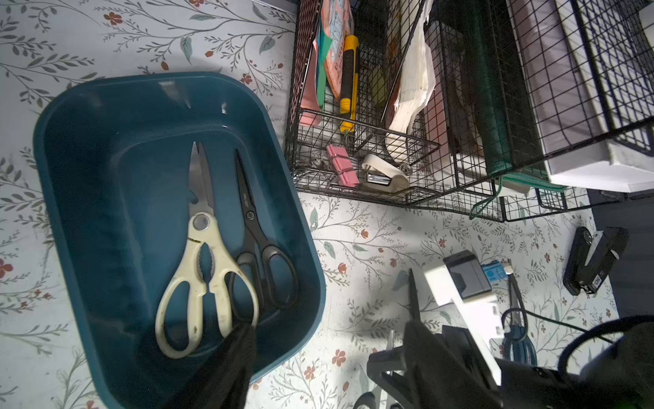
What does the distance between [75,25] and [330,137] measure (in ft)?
0.945

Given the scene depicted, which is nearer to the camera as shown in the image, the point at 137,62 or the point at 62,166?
the point at 62,166

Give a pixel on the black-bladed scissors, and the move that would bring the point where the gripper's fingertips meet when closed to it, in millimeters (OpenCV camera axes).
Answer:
(248, 209), offset (-86, -45, 156)

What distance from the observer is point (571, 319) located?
1.385ft

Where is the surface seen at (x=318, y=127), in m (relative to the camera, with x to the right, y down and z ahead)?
(-0.010, -0.095, 0.306)

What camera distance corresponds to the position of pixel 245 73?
0.957 feet

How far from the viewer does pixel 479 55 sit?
0.952 feet

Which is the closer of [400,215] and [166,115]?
[166,115]

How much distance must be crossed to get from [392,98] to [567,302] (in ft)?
1.665

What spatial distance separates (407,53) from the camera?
0.223 metres

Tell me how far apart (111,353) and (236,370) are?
0.145m

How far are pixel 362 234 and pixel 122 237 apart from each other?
0.253 metres

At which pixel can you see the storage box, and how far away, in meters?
(89,106), 0.187 meters

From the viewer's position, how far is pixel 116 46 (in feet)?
0.802

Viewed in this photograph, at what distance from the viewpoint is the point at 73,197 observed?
0.169 m

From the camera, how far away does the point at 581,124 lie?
0.201 meters

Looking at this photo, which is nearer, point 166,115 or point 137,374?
point 137,374

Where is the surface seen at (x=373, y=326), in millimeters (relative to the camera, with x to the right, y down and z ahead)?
(57, 142, 282)

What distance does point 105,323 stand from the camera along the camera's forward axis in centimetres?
16.0

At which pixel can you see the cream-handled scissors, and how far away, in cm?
(198, 269), 22.1 cm
